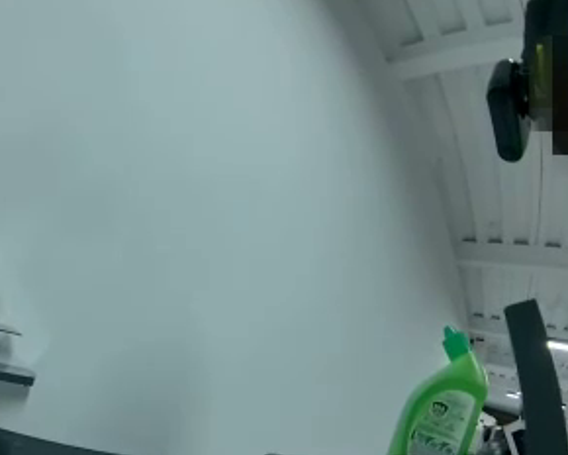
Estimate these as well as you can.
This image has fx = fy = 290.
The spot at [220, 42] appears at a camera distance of 27.8 in.
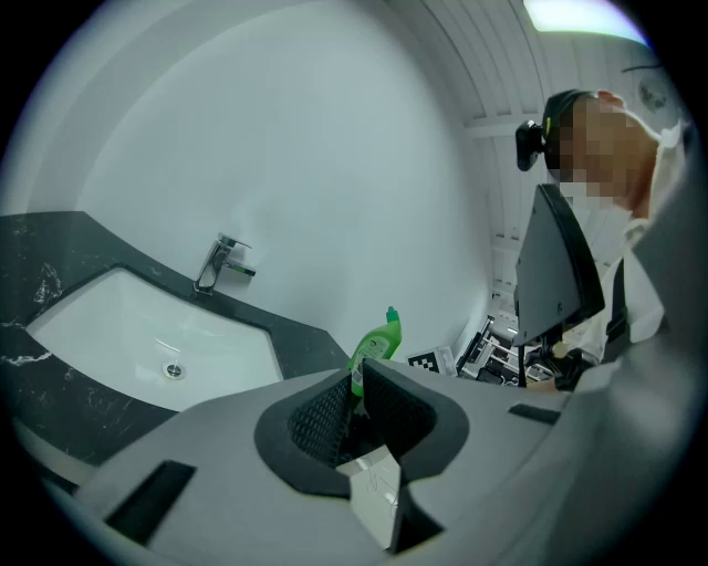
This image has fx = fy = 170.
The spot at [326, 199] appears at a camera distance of 21.8 in.
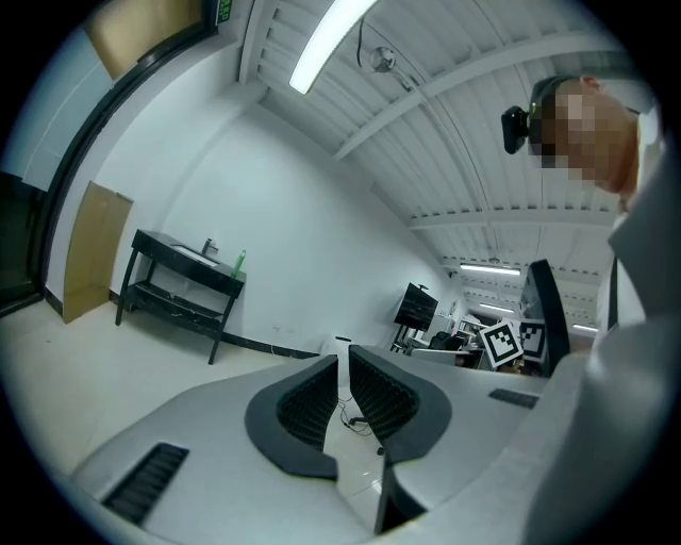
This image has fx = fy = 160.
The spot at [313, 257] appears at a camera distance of 76.4 in.
